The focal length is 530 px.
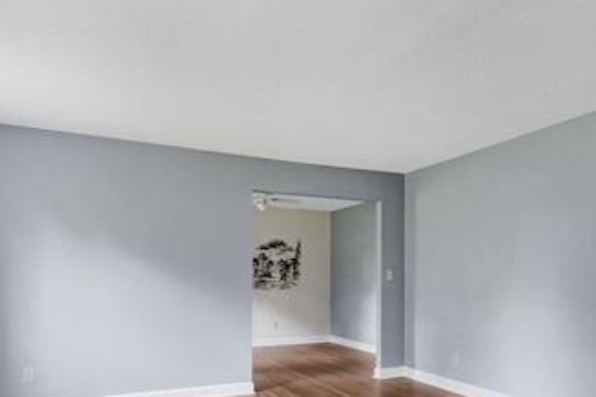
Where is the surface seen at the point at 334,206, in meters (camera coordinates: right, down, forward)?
(0.68, 0.17, 9.13)

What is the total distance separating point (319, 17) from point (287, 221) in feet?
23.3

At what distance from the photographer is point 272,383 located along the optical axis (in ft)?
19.3

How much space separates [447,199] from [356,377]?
7.78 ft

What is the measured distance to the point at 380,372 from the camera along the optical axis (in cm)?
592

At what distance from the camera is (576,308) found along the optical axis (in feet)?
12.2

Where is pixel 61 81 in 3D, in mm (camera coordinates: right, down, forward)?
(-1466, -722, 3955)

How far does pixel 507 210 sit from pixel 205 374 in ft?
11.0

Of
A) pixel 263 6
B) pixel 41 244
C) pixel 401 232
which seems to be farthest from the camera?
pixel 401 232

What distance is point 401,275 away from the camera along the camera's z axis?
243 inches

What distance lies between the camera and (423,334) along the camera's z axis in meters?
5.75

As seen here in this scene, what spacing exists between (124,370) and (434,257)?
3.27 m

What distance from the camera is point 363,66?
3.31 meters

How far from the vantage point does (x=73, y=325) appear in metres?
5.08

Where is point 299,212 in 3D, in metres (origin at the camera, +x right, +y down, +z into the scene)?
(0.10, 0.28, 9.85)

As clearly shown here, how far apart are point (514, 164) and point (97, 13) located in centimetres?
339

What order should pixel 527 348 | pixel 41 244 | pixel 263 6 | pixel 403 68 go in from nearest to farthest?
pixel 263 6 < pixel 403 68 < pixel 527 348 < pixel 41 244

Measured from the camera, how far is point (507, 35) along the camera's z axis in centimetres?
273

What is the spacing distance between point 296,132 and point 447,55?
1.98m

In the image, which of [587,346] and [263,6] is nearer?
[263,6]

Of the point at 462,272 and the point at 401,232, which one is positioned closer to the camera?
the point at 462,272

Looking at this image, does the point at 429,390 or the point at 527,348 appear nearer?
the point at 527,348

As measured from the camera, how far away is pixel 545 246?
13.5 feet
